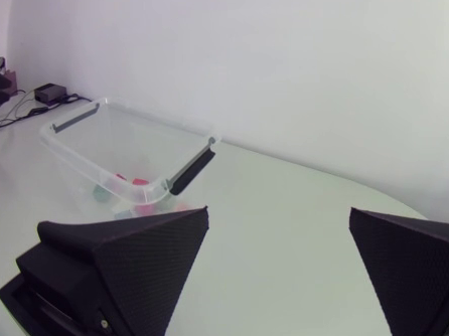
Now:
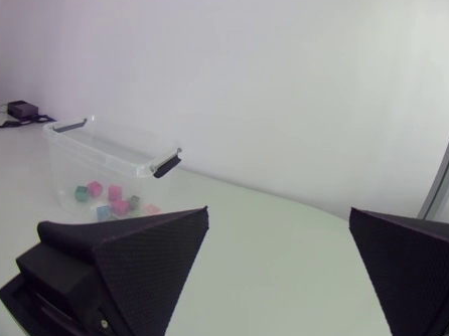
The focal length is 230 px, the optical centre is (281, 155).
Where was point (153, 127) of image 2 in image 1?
[193, 96]
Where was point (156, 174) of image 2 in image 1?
[173, 190]
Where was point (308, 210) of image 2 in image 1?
[377, 199]
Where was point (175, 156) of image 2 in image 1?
[207, 150]
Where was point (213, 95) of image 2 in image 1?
[264, 55]
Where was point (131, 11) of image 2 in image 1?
out of view
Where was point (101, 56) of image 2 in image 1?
[126, 24]
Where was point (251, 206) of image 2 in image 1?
[311, 195]
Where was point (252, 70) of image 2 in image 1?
[311, 24]
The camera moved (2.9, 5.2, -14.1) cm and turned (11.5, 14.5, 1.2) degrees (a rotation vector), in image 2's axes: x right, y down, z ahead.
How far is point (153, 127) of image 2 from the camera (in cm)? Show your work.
Match in image 1: (193, 96)
Lens distortion: too large to triangulate
Estimated depth ≈ 71.3 cm
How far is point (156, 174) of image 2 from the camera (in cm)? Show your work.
Match in image 1: (173, 190)
Lens distortion: too large to triangulate
Estimated depth ≈ 31.8 cm
